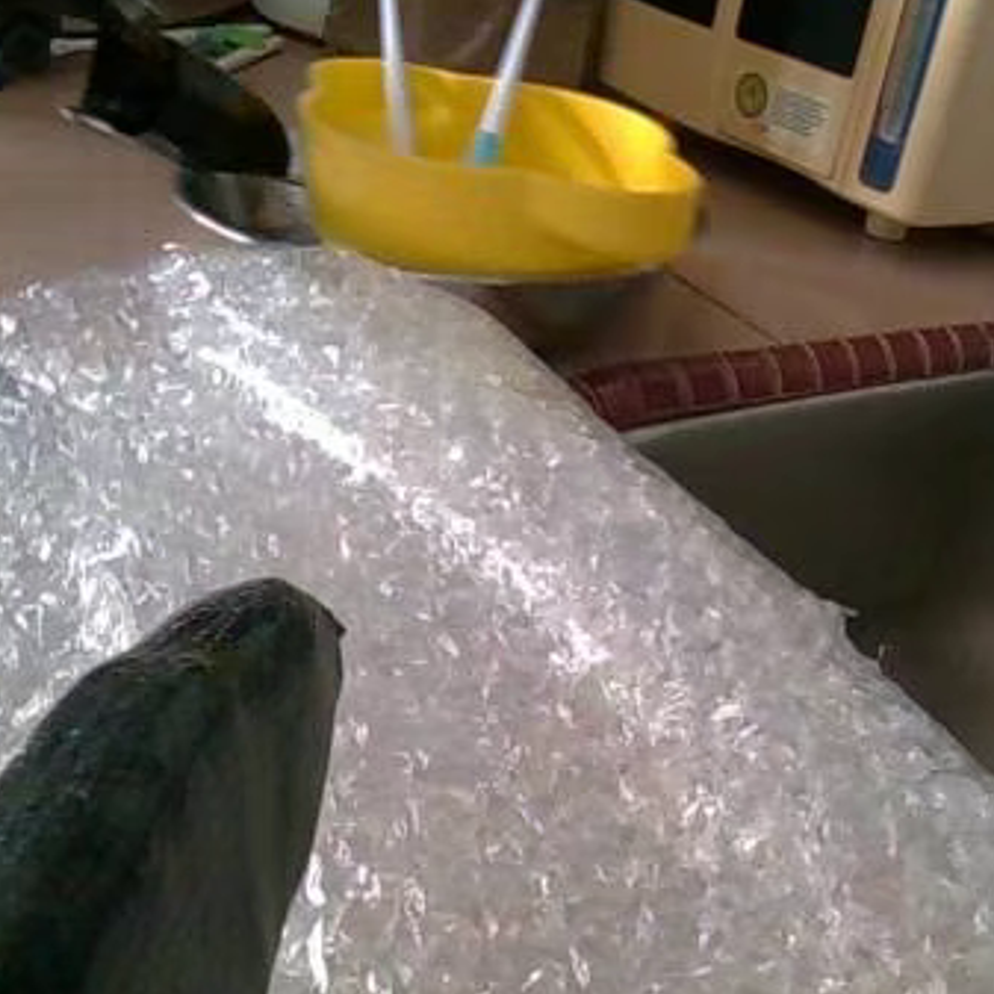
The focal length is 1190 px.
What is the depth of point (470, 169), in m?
0.313
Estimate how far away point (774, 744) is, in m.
0.193
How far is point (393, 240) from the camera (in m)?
0.324
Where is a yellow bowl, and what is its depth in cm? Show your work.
Pixel: (594, 196)
Opposite edges: (306, 152), (696, 211)
Apparent size = sqrt((696 - 306)^2 + (211 - 152)^2) = 394 px
Physical size: about 11.2 cm
Distance from the camera = focal length * physical size / apparent size = 1190 * 11.2 / 394 = 33.8 cm
